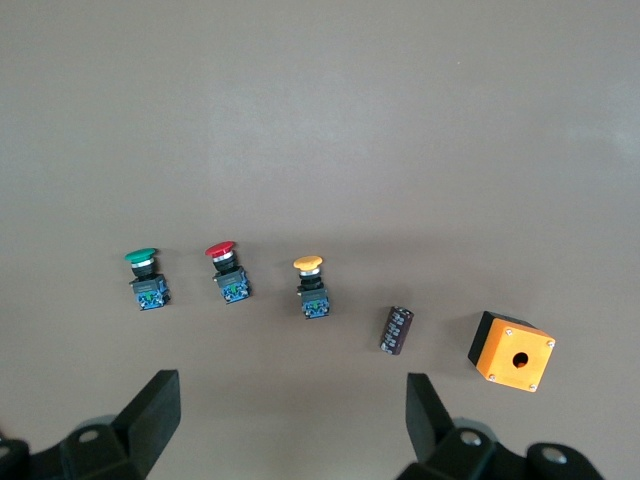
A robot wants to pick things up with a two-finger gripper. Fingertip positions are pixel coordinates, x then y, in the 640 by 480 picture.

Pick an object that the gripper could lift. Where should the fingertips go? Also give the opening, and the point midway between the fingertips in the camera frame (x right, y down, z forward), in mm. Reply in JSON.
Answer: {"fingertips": [[210, 277], [250, 263]], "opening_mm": 60, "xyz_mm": [-126, 39, 530]}

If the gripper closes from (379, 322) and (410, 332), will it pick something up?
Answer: Yes

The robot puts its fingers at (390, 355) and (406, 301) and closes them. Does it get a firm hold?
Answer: Yes

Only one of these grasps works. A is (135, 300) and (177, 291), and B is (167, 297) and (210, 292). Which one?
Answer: A

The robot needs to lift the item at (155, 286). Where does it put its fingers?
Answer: [[124, 286], [176, 268]]

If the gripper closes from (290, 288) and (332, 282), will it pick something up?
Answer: Yes

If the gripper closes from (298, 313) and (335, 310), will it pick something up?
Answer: Yes

